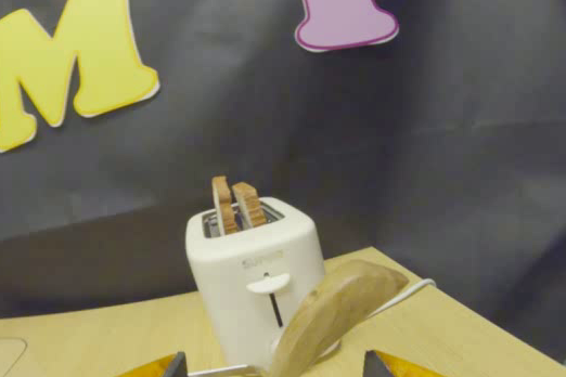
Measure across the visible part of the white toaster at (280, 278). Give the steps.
True span ≈ 11.9 cm
Edges: (203, 299), (324, 267)
Apparent span = √((324 - 203)² + (299 - 267)²) = 125 px
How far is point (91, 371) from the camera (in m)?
0.39
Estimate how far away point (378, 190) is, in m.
0.55
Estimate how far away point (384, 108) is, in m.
0.48
